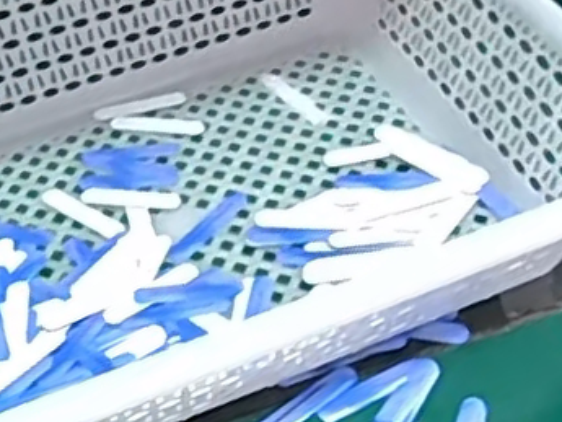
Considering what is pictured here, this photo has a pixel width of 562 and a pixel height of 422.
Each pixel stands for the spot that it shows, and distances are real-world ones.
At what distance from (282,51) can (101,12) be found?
11.0cm

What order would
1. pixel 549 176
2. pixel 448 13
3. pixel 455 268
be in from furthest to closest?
pixel 448 13
pixel 549 176
pixel 455 268

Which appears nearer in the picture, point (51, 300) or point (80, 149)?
point (51, 300)

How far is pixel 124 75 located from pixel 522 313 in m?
0.246

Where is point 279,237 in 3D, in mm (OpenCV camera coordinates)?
(-1, 12, 448)

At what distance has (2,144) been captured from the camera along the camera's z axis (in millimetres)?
498

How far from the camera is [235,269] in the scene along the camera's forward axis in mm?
437

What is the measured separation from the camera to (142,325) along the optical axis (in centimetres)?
40.8

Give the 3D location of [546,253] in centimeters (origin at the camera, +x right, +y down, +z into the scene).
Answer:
(10.7, 1.7, 39.6)

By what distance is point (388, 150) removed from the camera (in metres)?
0.487

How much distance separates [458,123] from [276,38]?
12.2 centimetres

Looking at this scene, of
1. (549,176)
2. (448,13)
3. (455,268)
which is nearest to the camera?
(455,268)

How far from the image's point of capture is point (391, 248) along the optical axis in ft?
1.438

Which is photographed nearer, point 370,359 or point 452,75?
point 370,359

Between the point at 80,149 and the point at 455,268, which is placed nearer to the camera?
the point at 455,268

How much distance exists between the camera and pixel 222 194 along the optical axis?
0.471 m

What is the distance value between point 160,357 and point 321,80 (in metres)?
0.204

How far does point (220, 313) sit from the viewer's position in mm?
416

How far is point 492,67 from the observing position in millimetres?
464

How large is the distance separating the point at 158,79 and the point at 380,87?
12.3cm

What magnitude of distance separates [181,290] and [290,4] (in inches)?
7.85

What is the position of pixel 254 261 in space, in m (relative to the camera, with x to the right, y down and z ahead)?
(-0.013, 0.024, 0.440)

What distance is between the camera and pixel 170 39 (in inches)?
20.44
